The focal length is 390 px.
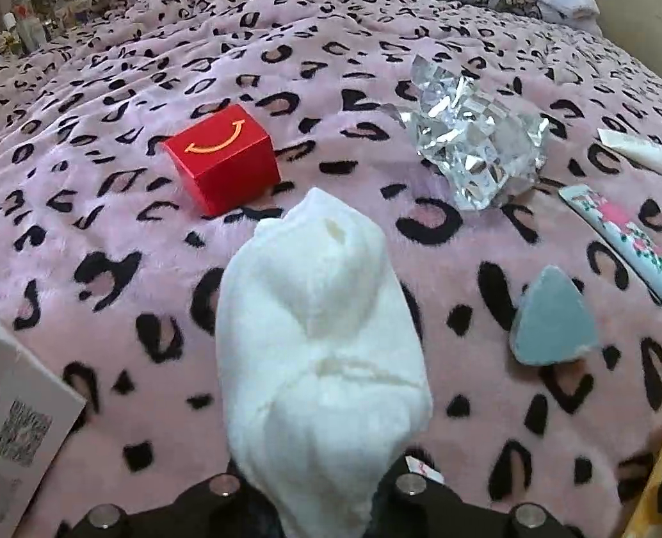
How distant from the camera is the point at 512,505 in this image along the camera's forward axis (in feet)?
0.400

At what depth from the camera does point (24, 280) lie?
18.8cm

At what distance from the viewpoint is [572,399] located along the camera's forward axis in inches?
5.70

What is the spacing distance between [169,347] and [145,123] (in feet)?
0.745

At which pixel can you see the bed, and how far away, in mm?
(84, 289), 184 mm

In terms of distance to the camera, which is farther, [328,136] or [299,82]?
[299,82]

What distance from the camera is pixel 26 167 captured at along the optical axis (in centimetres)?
27.1

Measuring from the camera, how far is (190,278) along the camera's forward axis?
183 millimetres

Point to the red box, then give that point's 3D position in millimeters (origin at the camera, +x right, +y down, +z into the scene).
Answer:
(223, 157), at (-56, -59, 197)

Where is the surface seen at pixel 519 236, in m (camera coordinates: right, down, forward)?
(0.099, -0.019, 0.192)

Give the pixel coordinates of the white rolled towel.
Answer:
(322, 340)

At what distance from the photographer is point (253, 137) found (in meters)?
0.204

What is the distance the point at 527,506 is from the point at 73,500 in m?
0.171

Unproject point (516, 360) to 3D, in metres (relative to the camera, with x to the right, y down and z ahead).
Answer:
(0.081, 0.038, 0.155)

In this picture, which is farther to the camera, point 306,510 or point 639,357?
point 639,357

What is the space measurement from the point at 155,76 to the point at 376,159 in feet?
1.008

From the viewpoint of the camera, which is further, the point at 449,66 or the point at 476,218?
the point at 449,66

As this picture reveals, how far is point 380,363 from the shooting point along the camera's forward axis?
3.14 inches

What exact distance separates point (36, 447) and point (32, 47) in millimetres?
1726

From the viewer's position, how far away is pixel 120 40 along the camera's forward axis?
22.91 inches
